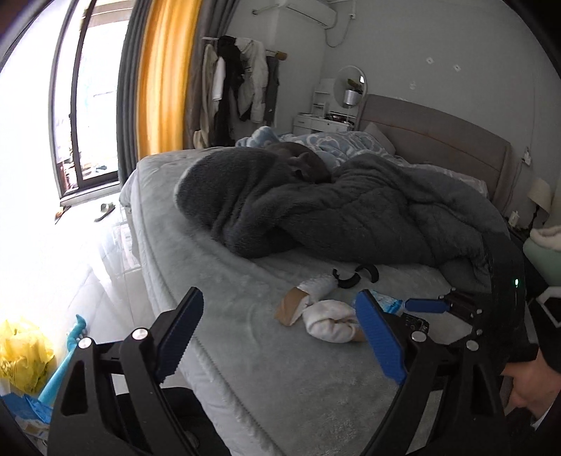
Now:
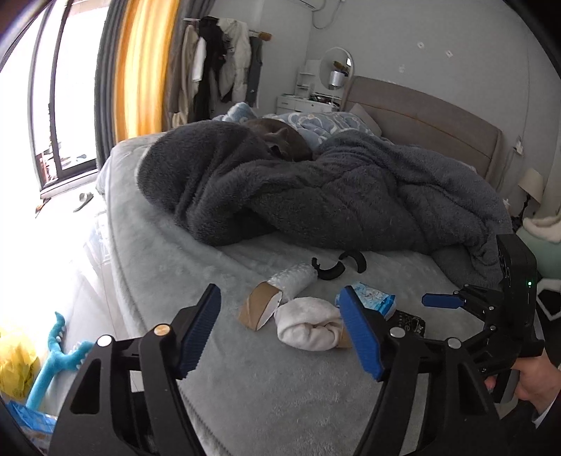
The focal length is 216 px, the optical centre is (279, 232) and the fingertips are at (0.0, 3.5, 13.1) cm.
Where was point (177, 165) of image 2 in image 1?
[215, 187]
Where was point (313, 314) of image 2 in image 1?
[335, 311]
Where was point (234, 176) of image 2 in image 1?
[268, 199]
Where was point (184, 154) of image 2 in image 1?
[223, 177]
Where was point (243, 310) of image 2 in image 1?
[278, 310]
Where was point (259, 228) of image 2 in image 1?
[286, 243]
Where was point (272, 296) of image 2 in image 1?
[301, 299]
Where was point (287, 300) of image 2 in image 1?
[313, 302]
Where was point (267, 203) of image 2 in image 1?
[295, 223]
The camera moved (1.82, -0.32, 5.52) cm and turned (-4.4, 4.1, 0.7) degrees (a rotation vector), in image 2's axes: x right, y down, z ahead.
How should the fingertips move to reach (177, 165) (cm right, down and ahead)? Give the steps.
In image 1: (215, 187)
Lens distortion: too large to triangulate
Depth by eye ≈ 29.2 cm
Right of the camera ≈ -15.5 cm
Down from the camera ≈ -10.2 cm
Offset = (right, down, depth) − fingertips = (-15.5, -10.2, 29.2) − (0.0, 3.5, 13.1) = (-15.5, -13.7, 16.1) cm
Between the fingers? no
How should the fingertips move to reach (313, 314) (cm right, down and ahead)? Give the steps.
In image 1: (335, 311)
Lens distortion: too large to triangulate
Depth by eye ≈ 19.4 cm
Right of the camera ≈ 3.3 cm
Down from the camera ≈ 7.8 cm
Offset = (right, down, depth) − fingertips = (3.3, 7.8, 19.4) − (0.0, 3.5, 13.1) = (3.3, 4.3, 6.3) cm
Between the fingers? no
